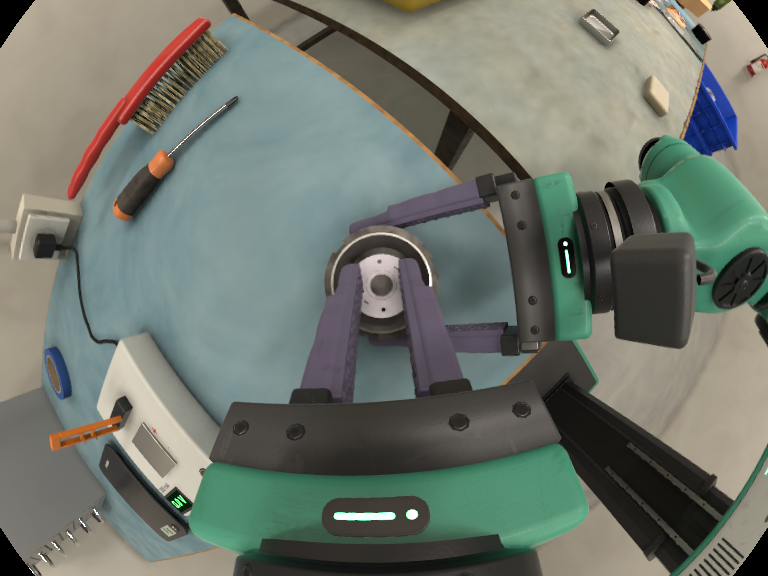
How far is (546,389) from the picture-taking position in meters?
0.753

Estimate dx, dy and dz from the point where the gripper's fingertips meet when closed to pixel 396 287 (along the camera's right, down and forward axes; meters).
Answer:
(0.010, 0.009, 0.000)

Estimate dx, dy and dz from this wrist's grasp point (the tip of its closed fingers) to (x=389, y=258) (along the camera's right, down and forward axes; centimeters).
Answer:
(0.6, -1.0, 0.5)

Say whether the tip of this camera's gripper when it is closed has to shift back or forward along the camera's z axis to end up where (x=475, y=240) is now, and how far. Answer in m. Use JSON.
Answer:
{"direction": "forward", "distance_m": 0.055}

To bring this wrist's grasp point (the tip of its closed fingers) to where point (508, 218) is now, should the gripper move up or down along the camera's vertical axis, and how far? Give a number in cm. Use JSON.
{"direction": "up", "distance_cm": 2.5}

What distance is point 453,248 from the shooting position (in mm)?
224

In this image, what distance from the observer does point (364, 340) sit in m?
0.231

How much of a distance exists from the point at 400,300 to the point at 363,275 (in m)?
0.028

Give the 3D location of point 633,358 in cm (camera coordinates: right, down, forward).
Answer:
(131.6, 37.2, 97.7)

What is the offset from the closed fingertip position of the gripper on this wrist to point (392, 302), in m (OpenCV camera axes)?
(0.008, 0.018, -0.001)

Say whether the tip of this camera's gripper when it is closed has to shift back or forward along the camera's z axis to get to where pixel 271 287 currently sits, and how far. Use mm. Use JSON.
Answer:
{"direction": "forward", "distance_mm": 62}

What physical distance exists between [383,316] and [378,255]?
3.9cm

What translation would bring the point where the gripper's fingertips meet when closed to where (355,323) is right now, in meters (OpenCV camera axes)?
(-0.011, 0.025, -0.045)

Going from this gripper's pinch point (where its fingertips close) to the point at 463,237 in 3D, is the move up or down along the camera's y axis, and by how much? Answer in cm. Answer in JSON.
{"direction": "up", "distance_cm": 3.4}

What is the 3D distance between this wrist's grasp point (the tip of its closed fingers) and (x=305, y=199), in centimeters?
11.1

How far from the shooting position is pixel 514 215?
11.9cm

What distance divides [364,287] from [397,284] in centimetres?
2.1

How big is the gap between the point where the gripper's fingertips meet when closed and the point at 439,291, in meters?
0.077

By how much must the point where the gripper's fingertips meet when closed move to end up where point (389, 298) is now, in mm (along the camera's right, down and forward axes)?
(6, 15, -1)

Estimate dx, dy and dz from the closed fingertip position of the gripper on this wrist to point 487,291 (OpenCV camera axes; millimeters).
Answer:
(92, 12, 57)
